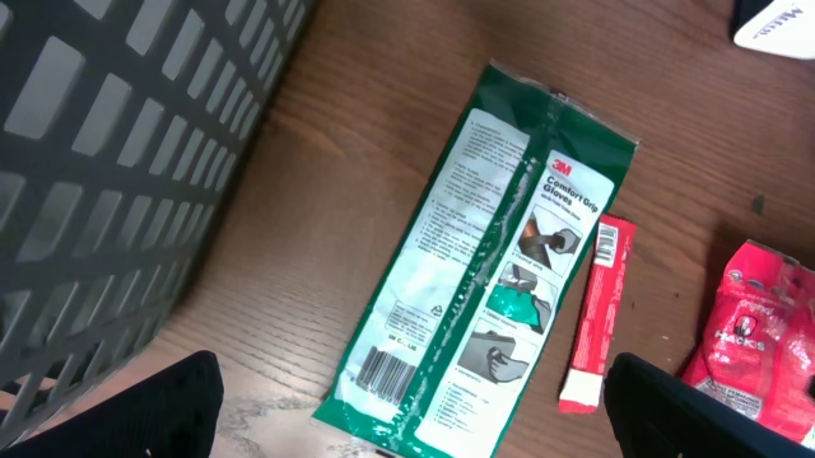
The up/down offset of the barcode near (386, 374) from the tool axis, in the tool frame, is 0.156 metres down.
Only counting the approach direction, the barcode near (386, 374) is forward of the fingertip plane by 0.153 metres.
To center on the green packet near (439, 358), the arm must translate right.
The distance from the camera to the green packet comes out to 0.305 metres.
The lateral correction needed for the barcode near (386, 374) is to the left.
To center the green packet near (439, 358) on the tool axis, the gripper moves 0.022 metres to the right and 0.147 metres down.
